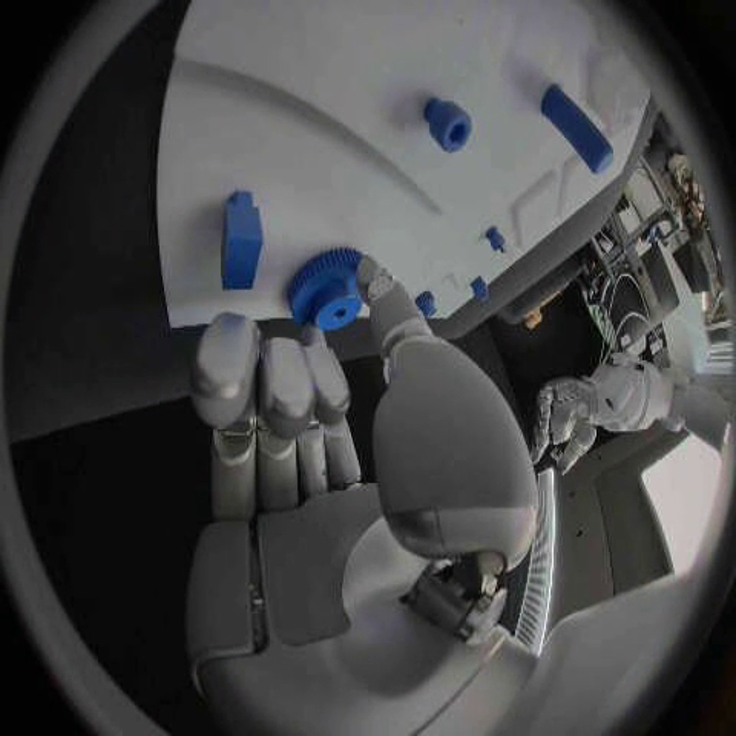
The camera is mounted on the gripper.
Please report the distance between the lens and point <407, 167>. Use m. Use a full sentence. Relative to the camera, point <407, 167> sits at a depth of 0.078 m.
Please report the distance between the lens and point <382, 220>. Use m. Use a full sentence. Relative to the camera, point <382, 220> sits at a depth of 0.113 m.
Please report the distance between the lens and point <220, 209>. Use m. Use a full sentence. Relative to the camera, point <220, 209> sits at a depth of 0.065 m.
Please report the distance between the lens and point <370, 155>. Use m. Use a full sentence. Relative to the camera, point <370, 155> sits at a depth of 0.075 m.
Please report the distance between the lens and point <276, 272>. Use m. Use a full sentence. Relative to the camera, point <276, 272> sits at a depth of 0.112 m.
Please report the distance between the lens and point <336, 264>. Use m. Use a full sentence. Relative to the camera, point <336, 264> sits at a depth of 0.115 m.
